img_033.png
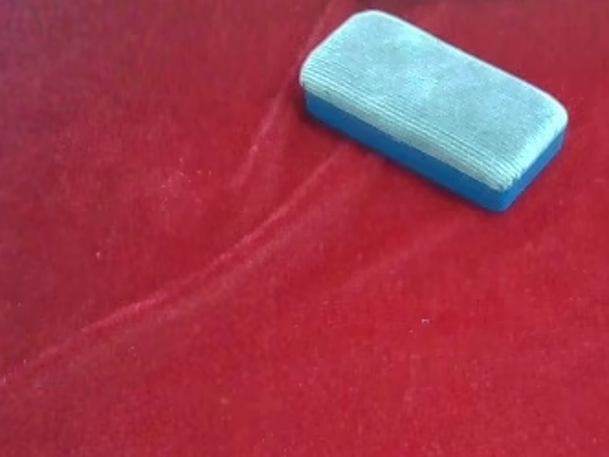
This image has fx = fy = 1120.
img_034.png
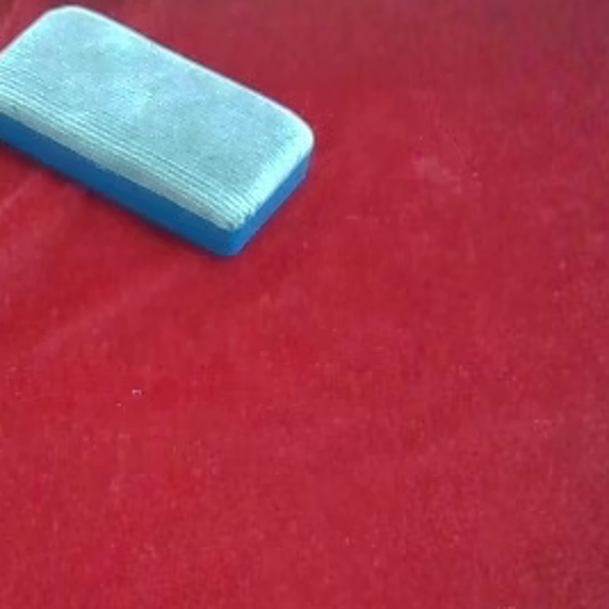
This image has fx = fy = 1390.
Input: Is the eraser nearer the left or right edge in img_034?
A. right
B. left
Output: B.
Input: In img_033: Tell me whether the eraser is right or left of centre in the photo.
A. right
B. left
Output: A.
